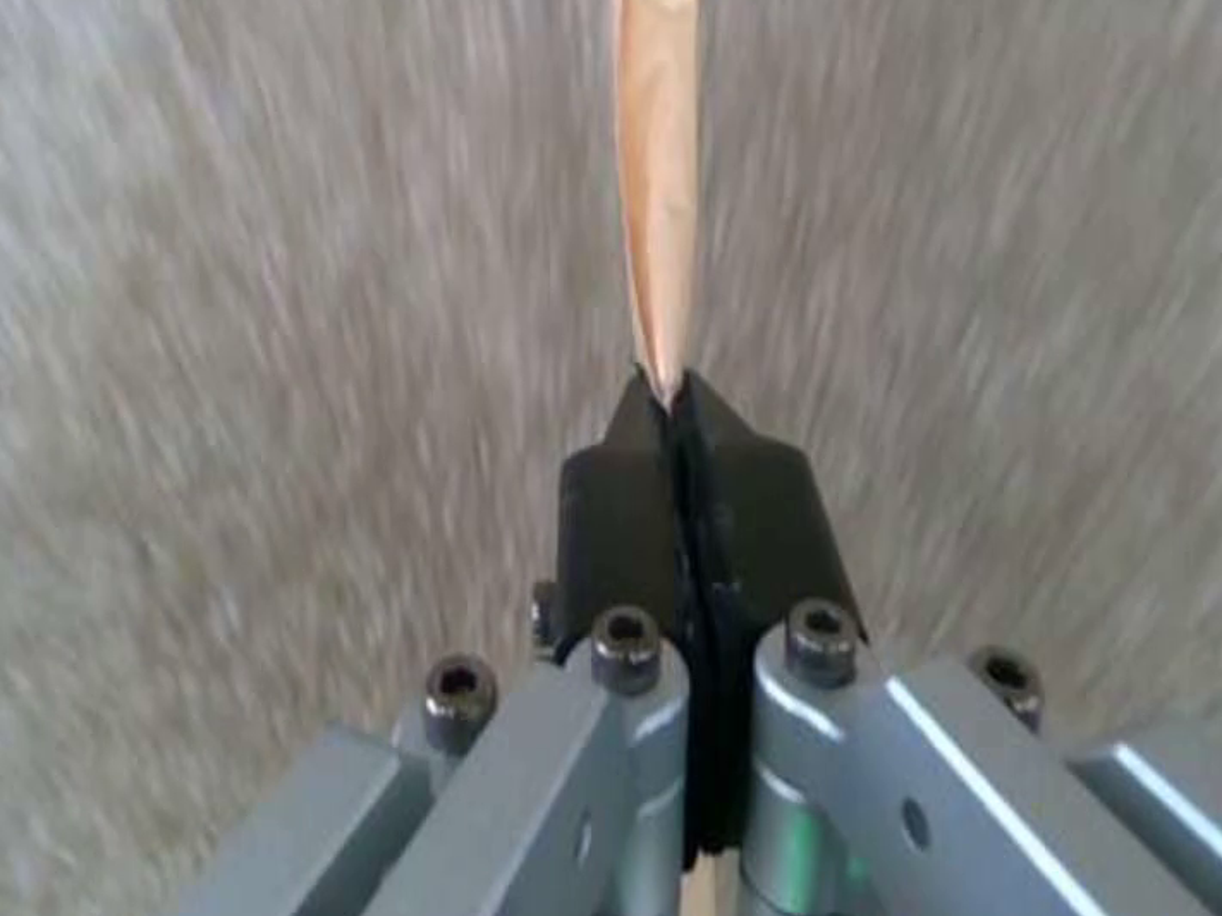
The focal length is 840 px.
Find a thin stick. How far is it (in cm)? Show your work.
Pixel: (655, 71)
Edge pixels: (615, 109), (699, 105)
Size in pixels = √((699 - 615)² + (109 - 105)²) = 84 px
Actual size ≈ 1.5 cm
Distance = focal length × actual size / size in pixels = 840 × 1.5 / 84 = 15.0 cm
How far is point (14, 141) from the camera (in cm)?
16.4
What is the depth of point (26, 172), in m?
0.163
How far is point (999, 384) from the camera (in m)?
0.146
